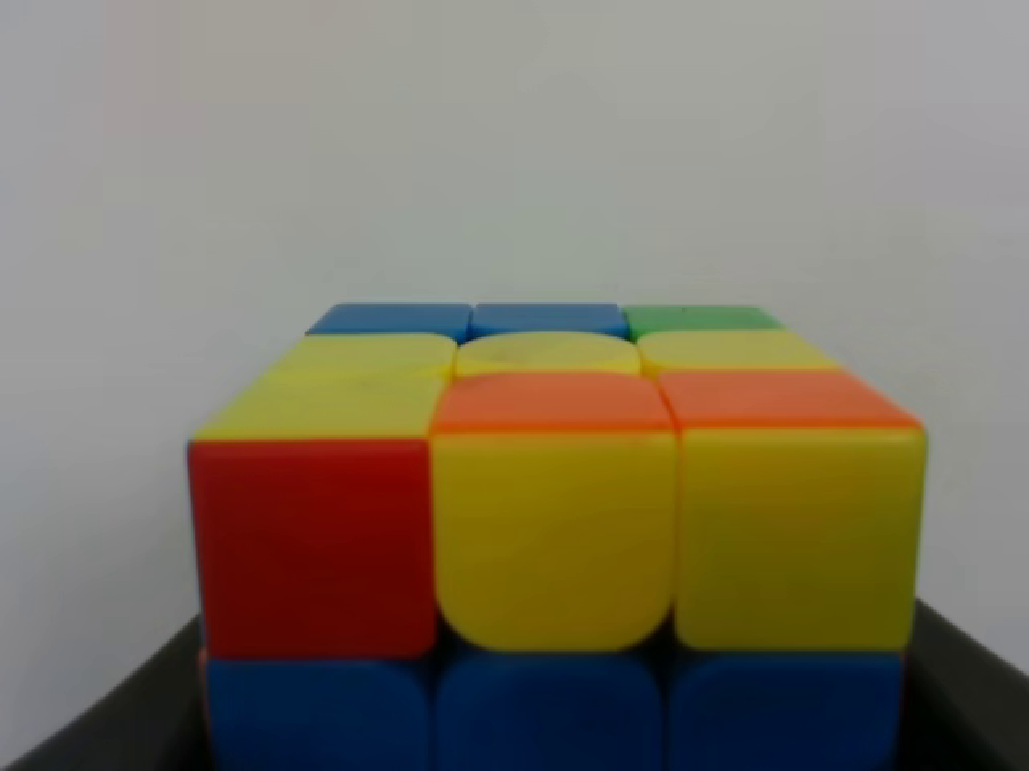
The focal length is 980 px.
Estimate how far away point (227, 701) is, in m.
0.076
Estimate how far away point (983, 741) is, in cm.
6.9
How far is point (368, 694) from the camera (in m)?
0.076
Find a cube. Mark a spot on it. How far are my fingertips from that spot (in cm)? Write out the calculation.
Where the fingertips would meet: at (549, 615), depth ≈ 12.0 cm
Cube: at (552, 461), depth ≈ 7.2 cm
Forward = object depth - fingertip depth = 7.2 - 12.0 = -4.8 cm
Right of the fingertips ≈ -0.1 cm
Down from the fingertips ≈ -2.2 cm
Total distance = √(forward² + right² + down²) = √((-4.8)² + (-0.1)² + (-2.2)²) = 5.3 cm
